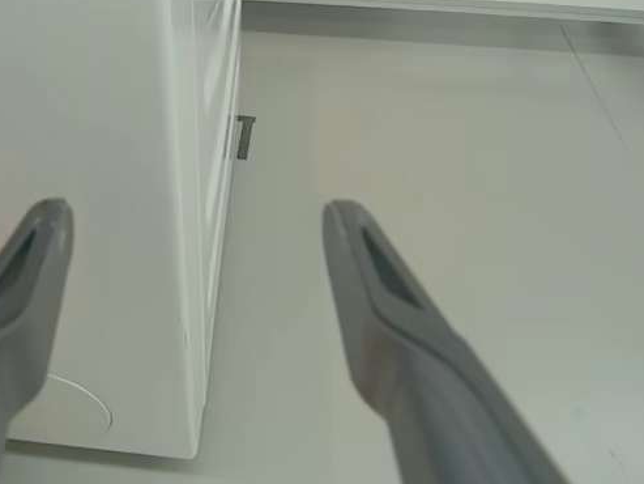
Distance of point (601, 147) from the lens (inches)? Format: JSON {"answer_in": 30}
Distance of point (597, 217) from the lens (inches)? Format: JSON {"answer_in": 27}
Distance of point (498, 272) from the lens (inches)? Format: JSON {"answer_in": 24}
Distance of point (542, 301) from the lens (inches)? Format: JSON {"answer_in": 24}
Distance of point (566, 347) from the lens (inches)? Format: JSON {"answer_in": 22}
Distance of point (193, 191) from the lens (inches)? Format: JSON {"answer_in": 11}
